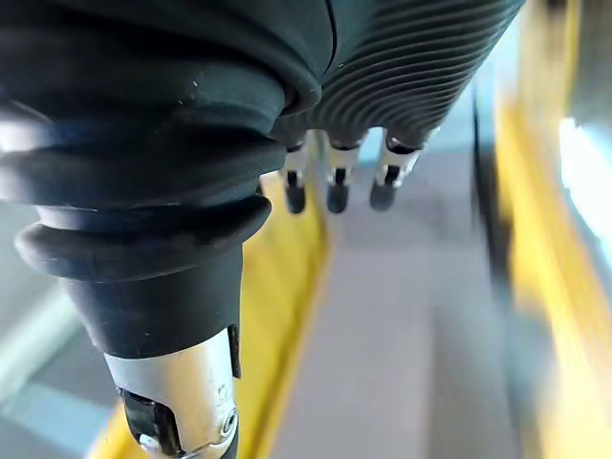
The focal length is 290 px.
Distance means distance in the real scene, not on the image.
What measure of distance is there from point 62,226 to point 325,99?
0.252 ft

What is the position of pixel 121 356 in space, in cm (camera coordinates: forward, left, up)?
(6.3, 3.9, -2.5)

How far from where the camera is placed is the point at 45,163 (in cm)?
4.2

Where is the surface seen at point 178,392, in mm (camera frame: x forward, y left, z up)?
(70, 30, -37)

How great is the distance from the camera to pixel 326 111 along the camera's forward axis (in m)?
0.098

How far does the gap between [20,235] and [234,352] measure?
5.2 cm

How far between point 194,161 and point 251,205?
17 millimetres

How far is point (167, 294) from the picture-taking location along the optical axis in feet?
0.197

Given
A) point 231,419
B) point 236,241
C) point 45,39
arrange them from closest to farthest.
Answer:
point 45,39 < point 236,241 < point 231,419

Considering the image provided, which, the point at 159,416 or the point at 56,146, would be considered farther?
the point at 159,416

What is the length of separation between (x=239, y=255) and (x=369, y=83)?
0.058 m

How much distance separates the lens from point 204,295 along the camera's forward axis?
0.065 m

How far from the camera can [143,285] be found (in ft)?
0.188

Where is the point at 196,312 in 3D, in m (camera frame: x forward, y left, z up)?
(0.066, 0.023, -0.016)

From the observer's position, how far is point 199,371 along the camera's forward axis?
2.76 inches

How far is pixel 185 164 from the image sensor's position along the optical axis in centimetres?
4.7

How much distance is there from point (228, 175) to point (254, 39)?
0.89 inches

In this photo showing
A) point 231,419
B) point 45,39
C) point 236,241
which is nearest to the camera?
point 45,39

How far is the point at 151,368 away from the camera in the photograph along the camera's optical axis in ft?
0.216

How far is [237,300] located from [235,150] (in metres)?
0.037

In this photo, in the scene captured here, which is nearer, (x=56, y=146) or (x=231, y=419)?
(x=56, y=146)

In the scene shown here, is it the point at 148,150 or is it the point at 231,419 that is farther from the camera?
the point at 231,419

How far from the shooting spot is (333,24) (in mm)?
53
